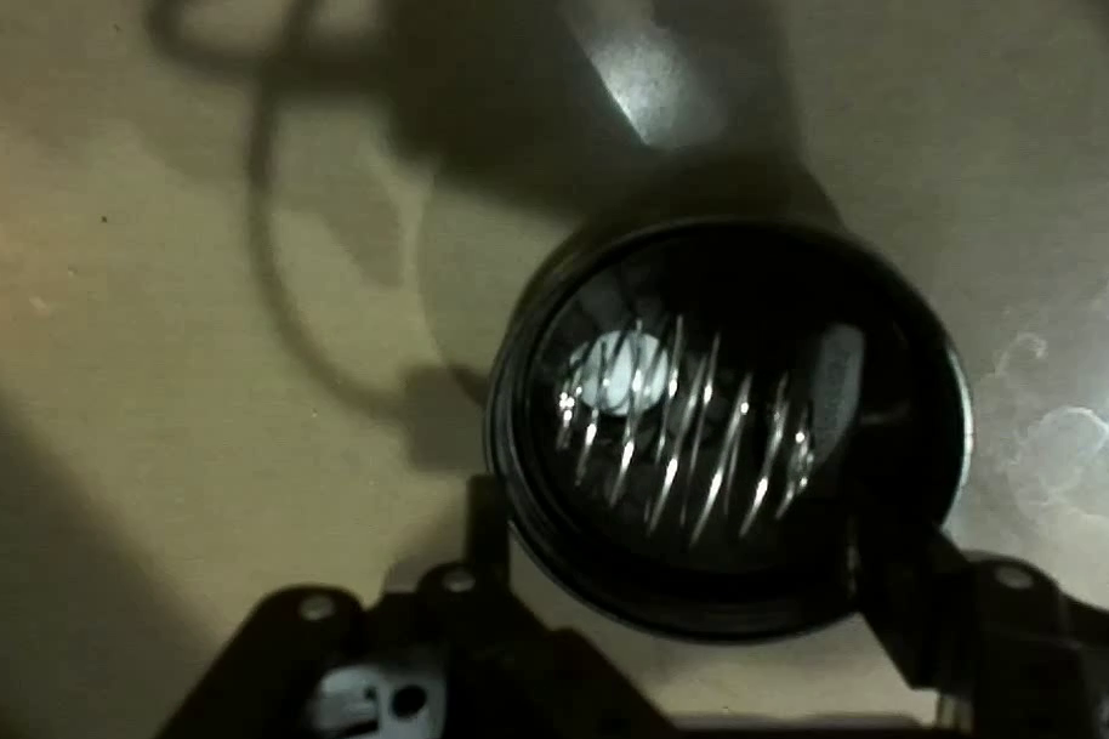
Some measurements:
**Work out how far the black shaker lid is from the camera's viewpoint. Use a full sentence.**
The estimated depth of the black shaker lid from the camera is 0.199 meters.

**How wide should I open the fingers to get around the black shaker lid? Use a full sentence.**
The black shaker lid is roughly 0.094 meters across.

